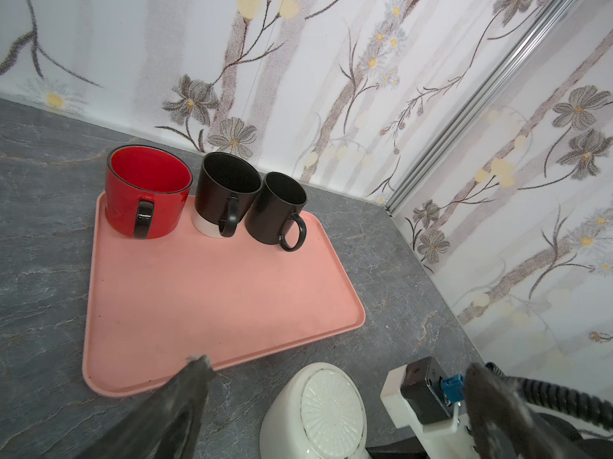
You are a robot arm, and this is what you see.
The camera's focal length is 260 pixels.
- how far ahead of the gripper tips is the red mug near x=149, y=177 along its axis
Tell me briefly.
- Approx. 293 millimetres.
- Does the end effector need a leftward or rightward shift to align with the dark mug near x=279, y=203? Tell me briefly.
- left
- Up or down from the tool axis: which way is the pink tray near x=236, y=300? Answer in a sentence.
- The gripper should go down.
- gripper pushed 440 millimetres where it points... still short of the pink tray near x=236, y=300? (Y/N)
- N
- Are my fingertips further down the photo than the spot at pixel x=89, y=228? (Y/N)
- Y.
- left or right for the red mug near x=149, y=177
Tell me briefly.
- Left, I think.
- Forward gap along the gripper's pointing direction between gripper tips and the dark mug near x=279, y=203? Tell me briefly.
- 330 millimetres forward.
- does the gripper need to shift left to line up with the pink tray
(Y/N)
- Y
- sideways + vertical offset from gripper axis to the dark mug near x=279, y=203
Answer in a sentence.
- The gripper should go 86 millimetres left and 67 millimetres down.
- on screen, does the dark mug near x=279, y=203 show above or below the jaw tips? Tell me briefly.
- The dark mug near x=279, y=203 appears above the jaw tips in the picture.
